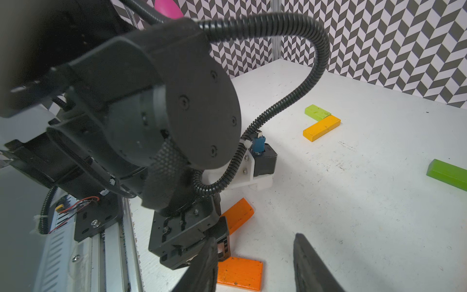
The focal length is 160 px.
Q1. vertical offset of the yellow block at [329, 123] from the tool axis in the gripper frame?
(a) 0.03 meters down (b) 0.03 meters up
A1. (a) 0.03 meters down

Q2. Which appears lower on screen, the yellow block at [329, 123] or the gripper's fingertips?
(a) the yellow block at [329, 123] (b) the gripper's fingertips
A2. (b) the gripper's fingertips

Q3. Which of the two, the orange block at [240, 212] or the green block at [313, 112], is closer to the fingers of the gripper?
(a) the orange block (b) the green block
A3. (a) the orange block

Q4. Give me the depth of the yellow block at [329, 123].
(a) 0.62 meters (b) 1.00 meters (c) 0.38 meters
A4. (c) 0.38 meters

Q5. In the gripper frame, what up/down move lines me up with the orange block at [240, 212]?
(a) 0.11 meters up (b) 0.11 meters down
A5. (b) 0.11 meters down

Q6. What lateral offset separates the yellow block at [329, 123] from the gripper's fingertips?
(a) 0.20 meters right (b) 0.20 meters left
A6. (a) 0.20 meters right

